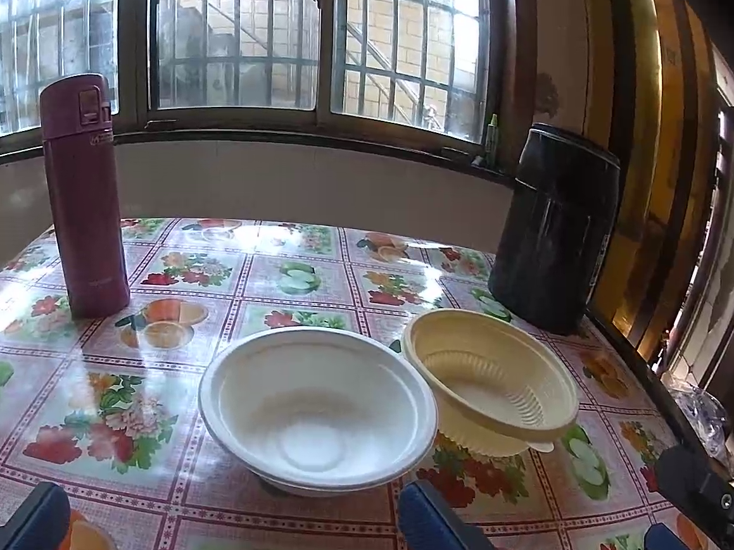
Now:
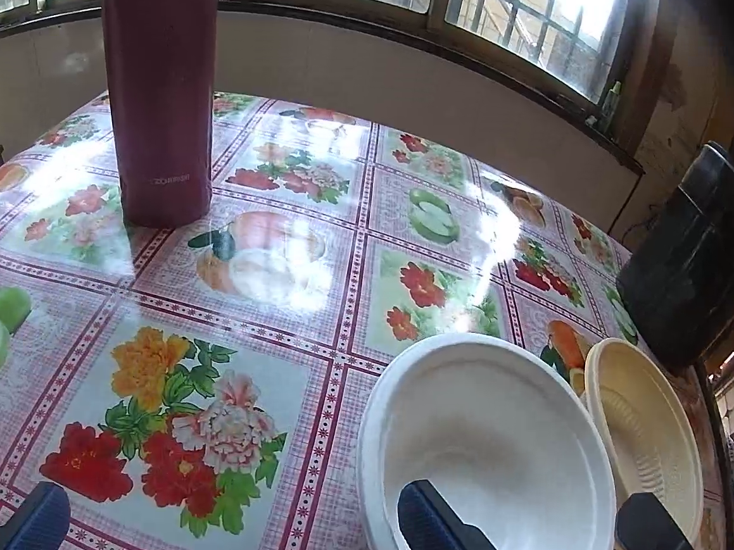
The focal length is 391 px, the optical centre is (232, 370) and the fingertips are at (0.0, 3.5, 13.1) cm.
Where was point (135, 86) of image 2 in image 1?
[72, 224]
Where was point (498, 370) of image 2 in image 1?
[310, 346]
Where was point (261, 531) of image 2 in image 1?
[163, 466]
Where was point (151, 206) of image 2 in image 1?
[88, 302]
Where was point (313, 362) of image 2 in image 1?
[196, 376]
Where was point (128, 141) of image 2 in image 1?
[70, 260]
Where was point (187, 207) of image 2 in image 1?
[113, 301]
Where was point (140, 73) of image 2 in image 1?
[74, 215]
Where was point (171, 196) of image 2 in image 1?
[102, 293]
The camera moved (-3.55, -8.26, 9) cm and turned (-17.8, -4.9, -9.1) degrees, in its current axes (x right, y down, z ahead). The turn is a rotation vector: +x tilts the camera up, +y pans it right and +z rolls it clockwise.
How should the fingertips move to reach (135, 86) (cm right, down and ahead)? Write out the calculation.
Same point in image 1: (72, 224)
Lens distortion: too large to triangulate
Depth by eye ≈ 16.6 cm
Right of the camera ≈ -5.2 cm
Down from the camera ≈ -15.4 cm
Offset = (right, down, depth) − fingertips = (-5.2, -15.4, 16.6) − (0.0, 3.5, 13.1) = (-5.2, -18.9, 3.5) cm
Between the fingers? no
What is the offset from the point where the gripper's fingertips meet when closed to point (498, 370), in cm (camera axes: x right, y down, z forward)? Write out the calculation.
Same point in image 1: (310, 346)
Lens distortion: significant, but it mostly cancels in the depth
Without the rotation = (310, 346) rotated by (17.8, 4.9, 9.1) degrees = (365, 233)
Disparity in y = 233 − 370 = -137 px
Pixels from centre = 233 − 370 = -137 px
Depth = (focal length × move down − pixels from centre × move ahead) / disparity = (391 × (-8.26) − (-137) × 9) / (-137) = (-3229.66 − (-1233)) / (-137) = -1996.66 / (-137) = 14.6 cm
Right of the camera ≈ 12.0 cm
Down from the camera ≈ 0.0 cm
Offset = (right, down, depth) − fingertips = (12.0, 0.0, 14.6) − (0.0, 3.5, 13.1) = (12.0, -3.5, 1.5) cm
Between the fingers? no
